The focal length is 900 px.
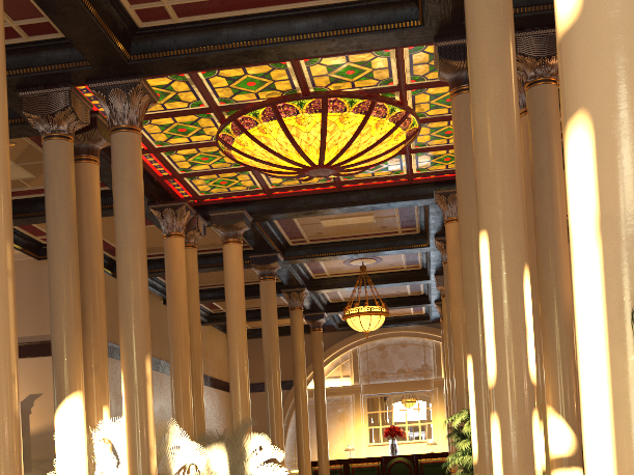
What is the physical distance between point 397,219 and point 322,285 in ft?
18.9

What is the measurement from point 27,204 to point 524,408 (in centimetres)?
1177

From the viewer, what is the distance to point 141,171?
1094 cm

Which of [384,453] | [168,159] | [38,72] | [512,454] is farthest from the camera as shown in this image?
[384,453]

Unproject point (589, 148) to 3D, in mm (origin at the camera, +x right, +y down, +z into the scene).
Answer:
(737, -234, 2541)

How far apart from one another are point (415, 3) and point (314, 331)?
59.3 ft

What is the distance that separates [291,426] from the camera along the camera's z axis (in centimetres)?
3151

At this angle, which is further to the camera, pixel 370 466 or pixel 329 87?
pixel 370 466

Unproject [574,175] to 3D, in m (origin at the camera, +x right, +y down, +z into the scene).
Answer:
(0.71, -0.17, 2.59)

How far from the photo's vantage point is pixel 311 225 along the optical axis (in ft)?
62.1

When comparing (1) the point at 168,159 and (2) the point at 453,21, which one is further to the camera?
(1) the point at 168,159

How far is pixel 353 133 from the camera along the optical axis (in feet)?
42.1

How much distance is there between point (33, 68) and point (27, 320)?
9.92 m

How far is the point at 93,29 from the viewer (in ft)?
32.1

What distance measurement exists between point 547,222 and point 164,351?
1600cm

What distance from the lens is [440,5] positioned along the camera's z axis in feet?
32.1

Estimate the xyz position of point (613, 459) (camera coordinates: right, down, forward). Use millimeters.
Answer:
(800, 583, 2327)

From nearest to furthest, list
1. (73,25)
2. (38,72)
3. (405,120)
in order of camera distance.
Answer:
(73,25) < (38,72) < (405,120)

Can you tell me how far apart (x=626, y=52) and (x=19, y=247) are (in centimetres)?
1690

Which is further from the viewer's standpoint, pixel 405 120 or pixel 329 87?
pixel 405 120

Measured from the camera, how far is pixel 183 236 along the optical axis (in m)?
15.7

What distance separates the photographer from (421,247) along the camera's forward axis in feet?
66.1

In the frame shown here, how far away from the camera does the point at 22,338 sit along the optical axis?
19.4 m
